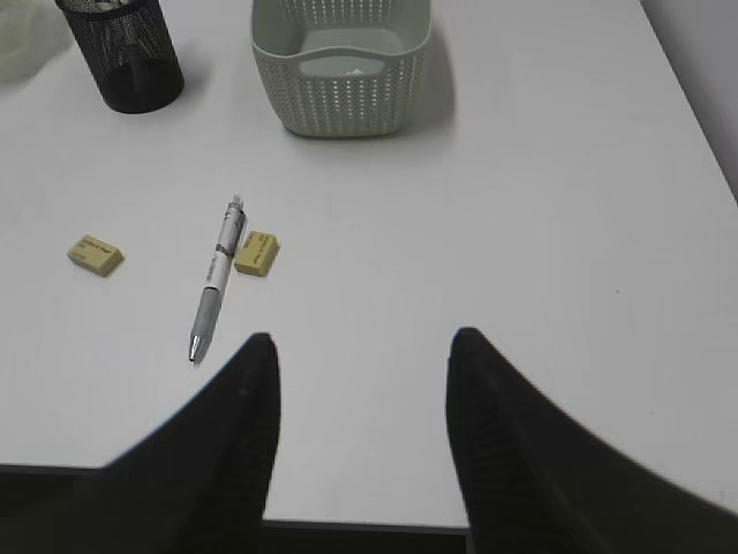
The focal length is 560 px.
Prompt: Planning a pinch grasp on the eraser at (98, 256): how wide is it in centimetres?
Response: around 2.2 cm

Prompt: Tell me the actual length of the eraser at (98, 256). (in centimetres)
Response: around 3.4 cm

